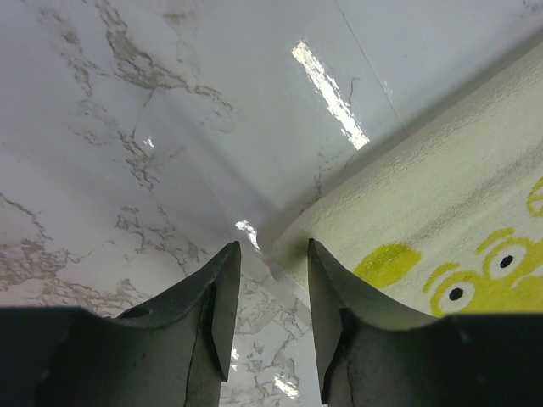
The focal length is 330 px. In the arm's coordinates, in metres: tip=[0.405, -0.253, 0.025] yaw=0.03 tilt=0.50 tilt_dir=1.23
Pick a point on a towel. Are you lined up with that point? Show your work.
Towel: pixel (438, 224)
Where the gripper would land: (268, 234)
Error right in the picture ≈ 0.088 m
Error up in the picture ≈ -0.002 m
Picture right, in the arm's axes = (cos(yaw), sin(yaw)) = (cos(0.03), sin(0.03)) = (1.000, 0.030)
Picture up, in the arm's axes = (-sin(yaw), cos(yaw)) = (-0.030, 1.000)
Move = error right × picture right + error up × picture up = 0.088 × (1.000, 0.030) + (-0.002) × (-0.030, 1.000) = (0.088, 0.001) m
Target = tip + move = (0.405, -0.253) + (0.088, 0.001) = (0.493, -0.252) m
Distance to move = √(0.088² + 0.001²) = 0.088 m
Lined up (within 0.02 m)? 0.088 ≥ 0.02, so no
